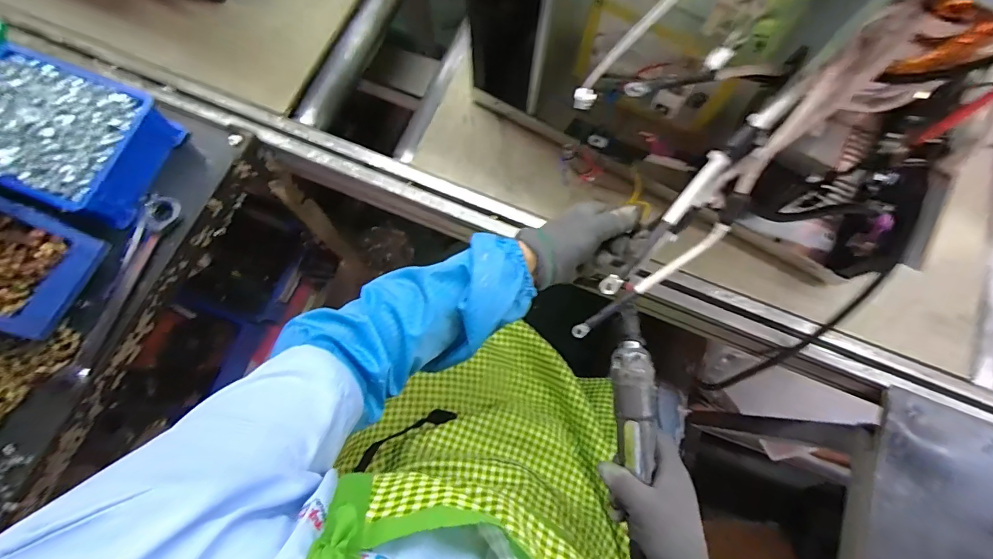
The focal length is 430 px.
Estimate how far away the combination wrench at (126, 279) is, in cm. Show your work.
Opposite edges: (173, 198), (74, 376)
True span across the line of sight ≈ 22.6 cm
Span in the image = √((173 − 74)² + (376 − 198)²) = 204 px
Depth = focal length × true span ÷ span in the image = 430 × 22.6 ÷ 204 = 47.6 cm
